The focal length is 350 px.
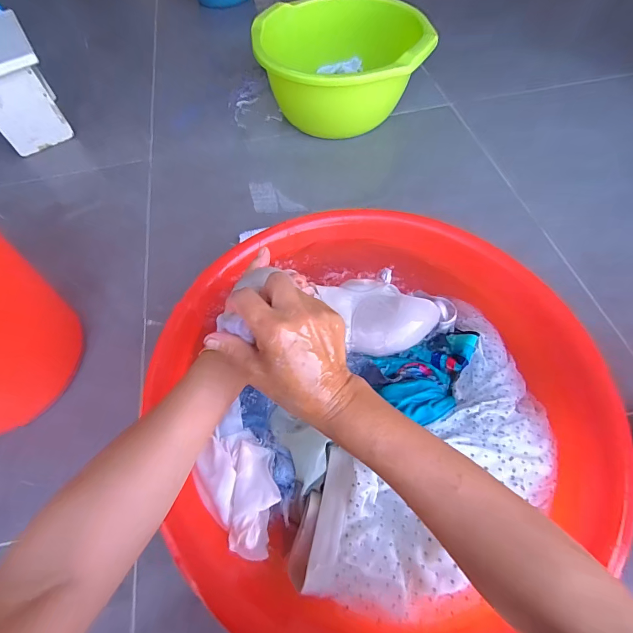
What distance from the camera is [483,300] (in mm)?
514

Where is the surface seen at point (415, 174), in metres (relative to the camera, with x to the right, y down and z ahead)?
(0.237, -0.350, 0.858)

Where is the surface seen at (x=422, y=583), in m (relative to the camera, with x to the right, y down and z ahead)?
(0.100, 0.257, 0.366)

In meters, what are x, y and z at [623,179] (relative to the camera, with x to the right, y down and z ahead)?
(0.636, -0.291, 0.772)

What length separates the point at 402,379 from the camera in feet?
1.504

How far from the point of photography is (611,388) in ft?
1.360

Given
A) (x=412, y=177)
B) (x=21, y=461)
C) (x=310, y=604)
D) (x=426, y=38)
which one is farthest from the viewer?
(x=412, y=177)

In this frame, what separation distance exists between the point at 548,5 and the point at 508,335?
1.409 m

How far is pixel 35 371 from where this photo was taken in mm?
508

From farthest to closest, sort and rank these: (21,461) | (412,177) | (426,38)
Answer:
(412,177), (426,38), (21,461)

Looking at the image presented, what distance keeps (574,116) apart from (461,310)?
0.721 m

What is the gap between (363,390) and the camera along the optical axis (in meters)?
0.287

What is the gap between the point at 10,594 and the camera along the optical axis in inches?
7.68

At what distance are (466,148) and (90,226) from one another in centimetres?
88.8

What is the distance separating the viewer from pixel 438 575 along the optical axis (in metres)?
0.366

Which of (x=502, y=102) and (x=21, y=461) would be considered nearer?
(x=21, y=461)

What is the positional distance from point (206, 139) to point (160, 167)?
146mm

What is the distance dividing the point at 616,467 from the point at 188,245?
73.5 cm

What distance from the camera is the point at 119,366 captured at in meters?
0.629

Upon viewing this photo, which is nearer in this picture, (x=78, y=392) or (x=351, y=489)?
(x=351, y=489)

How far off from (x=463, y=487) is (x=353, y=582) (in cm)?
20.3

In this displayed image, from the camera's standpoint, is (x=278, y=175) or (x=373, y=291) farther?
(x=278, y=175)

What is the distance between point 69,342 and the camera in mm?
561
